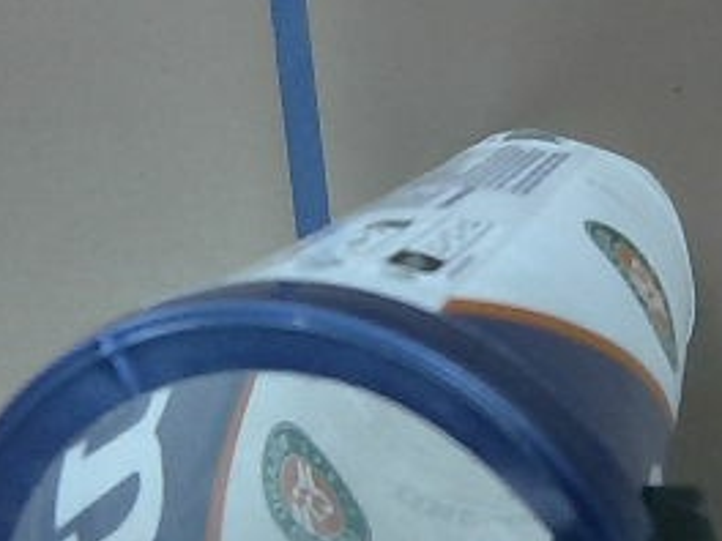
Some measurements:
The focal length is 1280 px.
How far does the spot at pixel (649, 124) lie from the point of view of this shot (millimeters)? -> 345 millimeters or so.
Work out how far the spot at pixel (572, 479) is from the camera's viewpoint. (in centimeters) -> Roughly 13.4 centimeters from the viewpoint.
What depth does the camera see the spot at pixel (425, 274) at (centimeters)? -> Around 17.2 centimeters.
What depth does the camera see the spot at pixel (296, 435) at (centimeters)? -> 19.3 centimeters.
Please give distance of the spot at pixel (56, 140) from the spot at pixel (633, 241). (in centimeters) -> It's about 18.5 centimeters.
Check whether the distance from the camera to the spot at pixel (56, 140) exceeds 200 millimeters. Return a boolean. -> true
